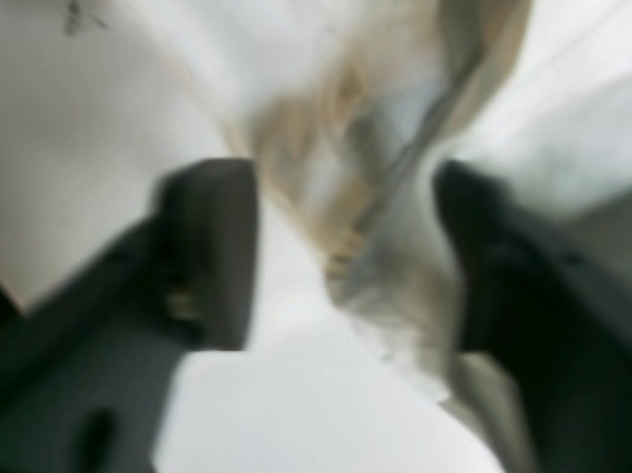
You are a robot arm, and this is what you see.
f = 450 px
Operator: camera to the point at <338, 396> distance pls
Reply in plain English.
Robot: Relative to the camera, the point at <338, 396> sits at a depth of 0.183m.
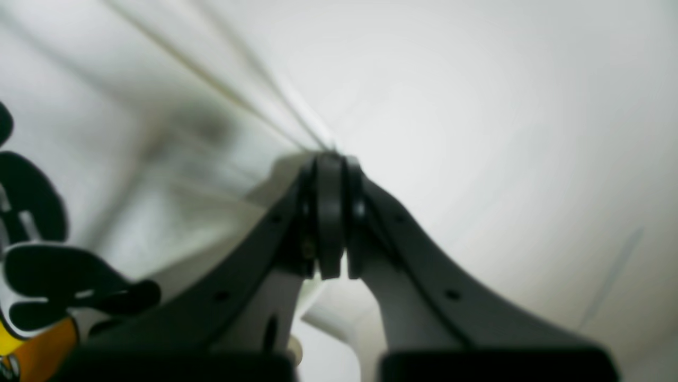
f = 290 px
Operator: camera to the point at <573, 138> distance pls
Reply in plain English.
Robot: Relative to the camera, the point at <573, 138> sits at a depth of 0.448m.
